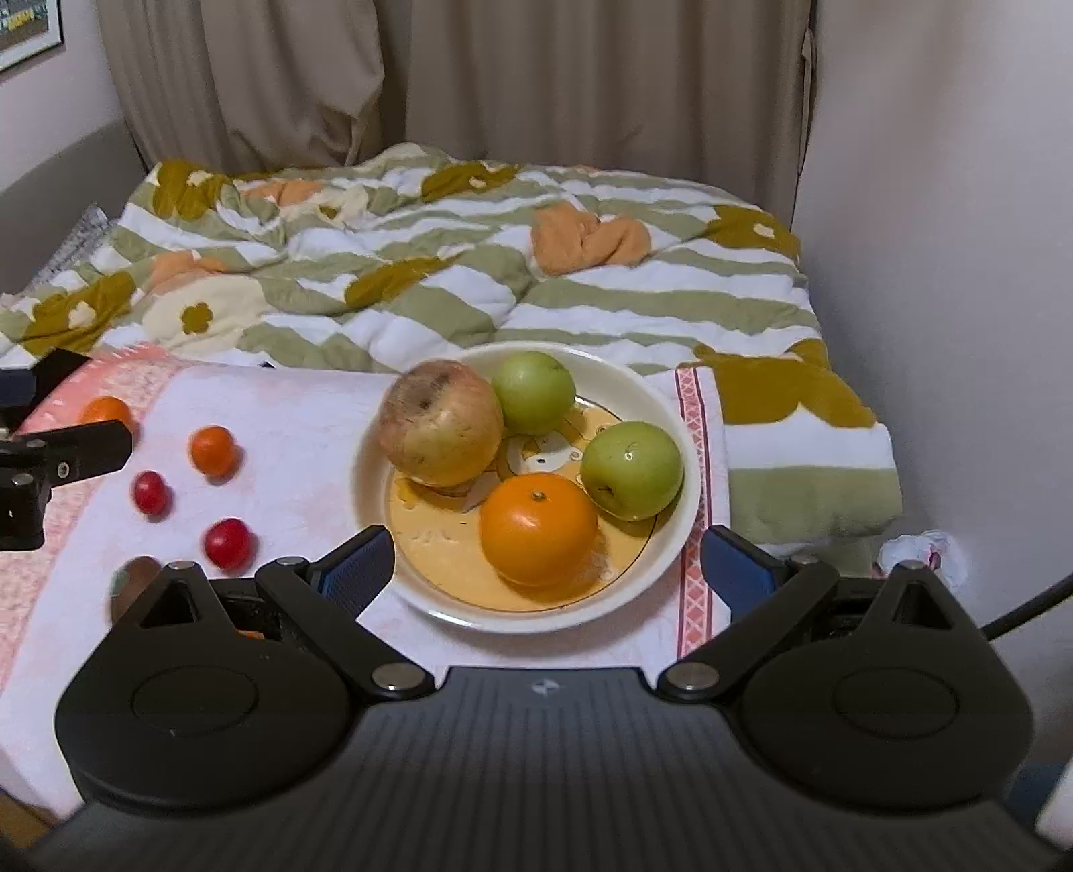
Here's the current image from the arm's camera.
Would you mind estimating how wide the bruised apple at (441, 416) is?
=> about 7.1 centimetres
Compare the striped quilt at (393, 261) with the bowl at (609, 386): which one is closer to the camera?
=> the bowl
